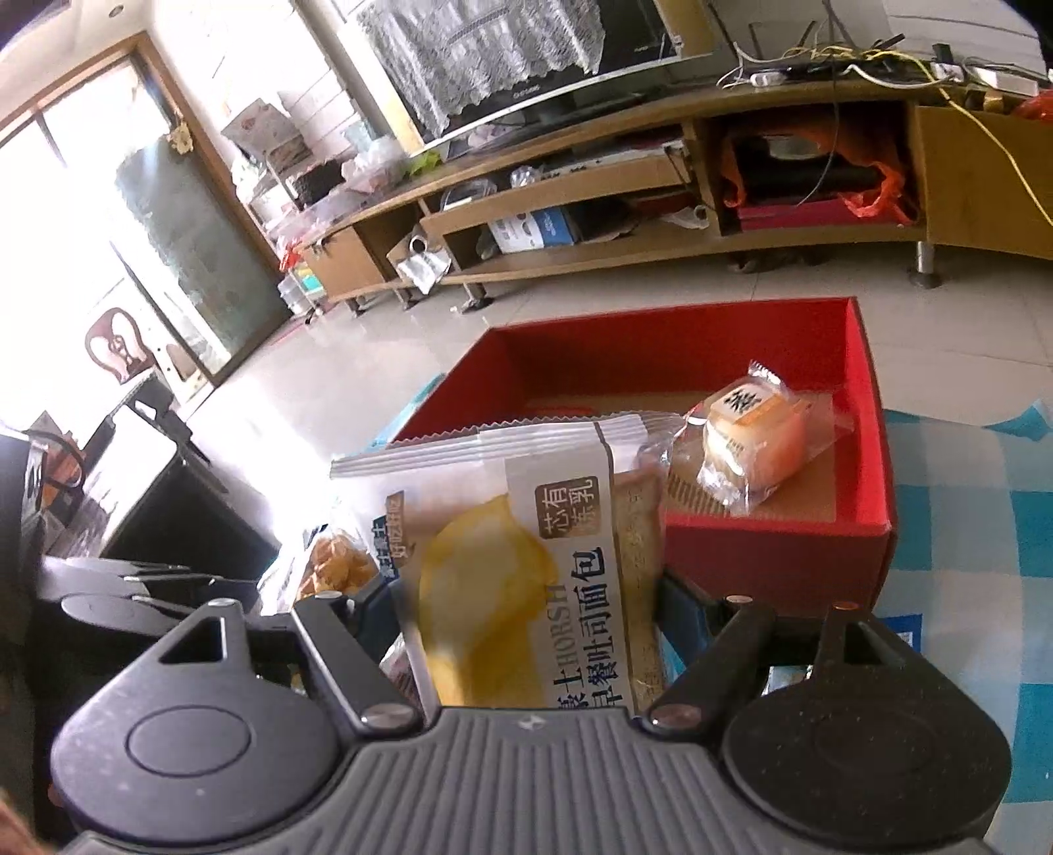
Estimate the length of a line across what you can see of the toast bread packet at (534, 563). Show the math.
Real size: about 6.7 cm
Opposite edges: (379, 567), (661, 561)
Apparent size = sqrt((661 - 379)^2 + (567 - 561)^2) = 282 px
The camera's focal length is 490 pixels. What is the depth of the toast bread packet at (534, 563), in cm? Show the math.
Depth = focal length * real size / apparent size = 490 * 6.7 / 282 = 11.6 cm
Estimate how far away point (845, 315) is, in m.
0.26
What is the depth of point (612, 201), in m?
1.03
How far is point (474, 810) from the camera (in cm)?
4.1
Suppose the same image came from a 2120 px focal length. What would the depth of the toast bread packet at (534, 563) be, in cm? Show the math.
Depth = focal length * real size / apparent size = 2120 * 6.7 / 282 = 50.4 cm
